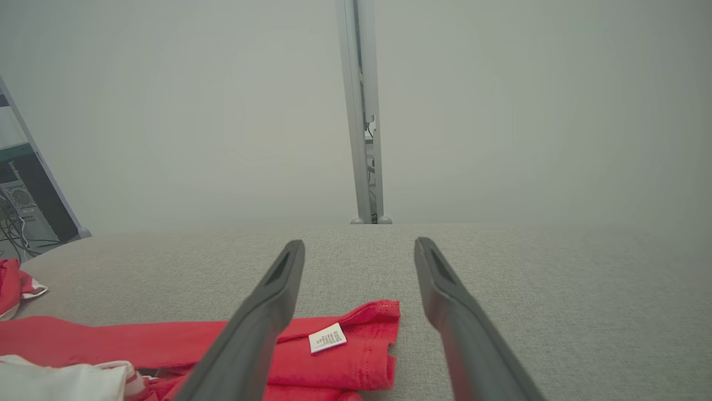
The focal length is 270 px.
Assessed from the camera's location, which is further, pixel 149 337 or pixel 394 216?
pixel 394 216

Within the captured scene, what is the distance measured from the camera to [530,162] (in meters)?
0.619

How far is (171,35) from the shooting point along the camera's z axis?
614 mm

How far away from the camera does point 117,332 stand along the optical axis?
240 millimetres

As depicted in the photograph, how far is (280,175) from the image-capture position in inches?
28.30

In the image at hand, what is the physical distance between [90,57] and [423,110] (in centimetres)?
84.0

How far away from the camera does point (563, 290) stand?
0.864ft

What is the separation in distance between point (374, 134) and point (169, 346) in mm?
567

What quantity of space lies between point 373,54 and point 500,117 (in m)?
0.308

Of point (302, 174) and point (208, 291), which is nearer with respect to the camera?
point (208, 291)

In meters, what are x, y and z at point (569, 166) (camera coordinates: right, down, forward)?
(0.483, -0.124, 0.609)

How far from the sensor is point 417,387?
190mm

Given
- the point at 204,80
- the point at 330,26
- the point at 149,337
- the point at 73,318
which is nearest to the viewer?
the point at 149,337

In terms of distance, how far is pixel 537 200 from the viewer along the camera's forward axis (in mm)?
650

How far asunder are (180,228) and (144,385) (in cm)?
76.4

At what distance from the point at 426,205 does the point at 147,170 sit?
78.4cm

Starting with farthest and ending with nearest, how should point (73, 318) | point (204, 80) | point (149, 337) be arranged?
point (204, 80) > point (73, 318) > point (149, 337)

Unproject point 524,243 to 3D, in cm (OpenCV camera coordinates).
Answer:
(21.7, 2.8, 35.0)

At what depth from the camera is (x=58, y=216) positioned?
1.117 m

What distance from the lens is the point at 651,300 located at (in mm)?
243

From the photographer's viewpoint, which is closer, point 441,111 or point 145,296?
point 145,296

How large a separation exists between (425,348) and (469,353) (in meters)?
0.171

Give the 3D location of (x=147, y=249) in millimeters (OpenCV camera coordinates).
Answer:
(-334, 44, 431)
